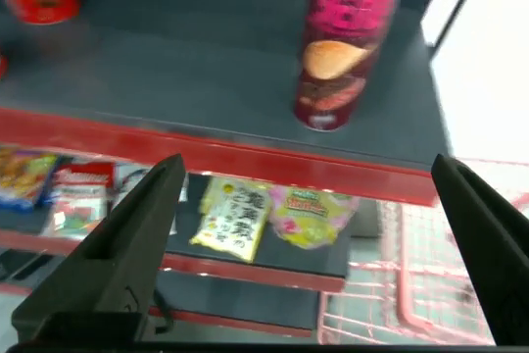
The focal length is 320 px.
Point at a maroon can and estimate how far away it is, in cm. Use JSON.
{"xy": [347, 24], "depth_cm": 22.5}
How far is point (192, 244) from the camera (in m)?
0.687
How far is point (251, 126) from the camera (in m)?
0.321
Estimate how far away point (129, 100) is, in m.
0.330
